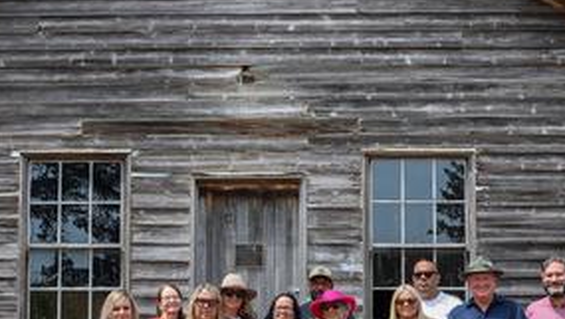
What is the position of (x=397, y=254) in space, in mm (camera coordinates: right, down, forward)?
(1020, 844, 13193)

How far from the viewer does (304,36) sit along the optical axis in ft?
43.9

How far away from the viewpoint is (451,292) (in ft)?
43.4

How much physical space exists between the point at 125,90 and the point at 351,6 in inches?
85.7

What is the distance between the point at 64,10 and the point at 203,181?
2042 mm

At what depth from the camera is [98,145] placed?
43.6 feet

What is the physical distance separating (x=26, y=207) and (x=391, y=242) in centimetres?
330

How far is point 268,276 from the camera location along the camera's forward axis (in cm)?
1320

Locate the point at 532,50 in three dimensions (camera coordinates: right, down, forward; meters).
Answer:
(2.23, -0.98, 13.32)

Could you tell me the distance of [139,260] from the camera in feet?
43.2

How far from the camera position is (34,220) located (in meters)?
13.4

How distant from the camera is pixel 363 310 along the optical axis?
13.1m

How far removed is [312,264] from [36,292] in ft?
8.25

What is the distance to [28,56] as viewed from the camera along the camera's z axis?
1346 cm

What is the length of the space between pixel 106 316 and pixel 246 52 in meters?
3.88

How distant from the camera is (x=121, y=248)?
1323 centimetres

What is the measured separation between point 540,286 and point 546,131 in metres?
1.37

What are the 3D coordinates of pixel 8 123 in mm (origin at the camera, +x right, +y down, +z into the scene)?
(-2480, -324, 13378)
